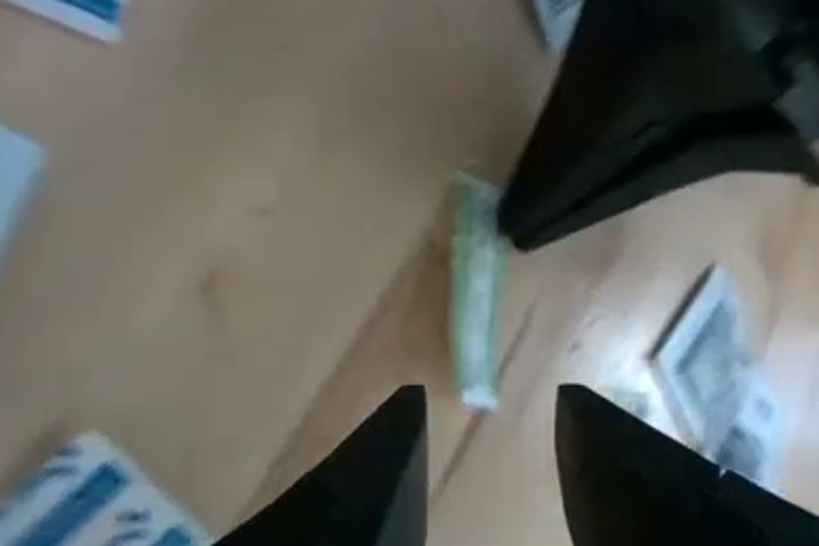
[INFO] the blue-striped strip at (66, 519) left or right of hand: left
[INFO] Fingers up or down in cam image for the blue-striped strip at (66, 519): down
